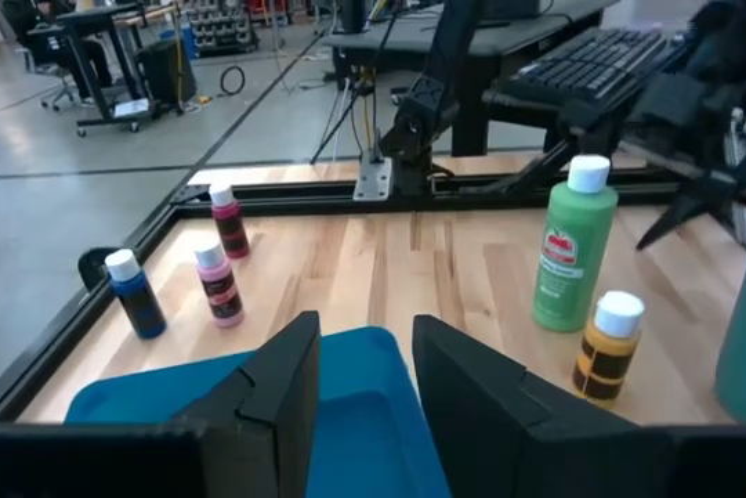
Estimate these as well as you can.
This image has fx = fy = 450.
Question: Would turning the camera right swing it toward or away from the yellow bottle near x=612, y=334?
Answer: toward

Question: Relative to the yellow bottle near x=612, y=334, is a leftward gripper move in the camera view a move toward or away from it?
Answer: away from

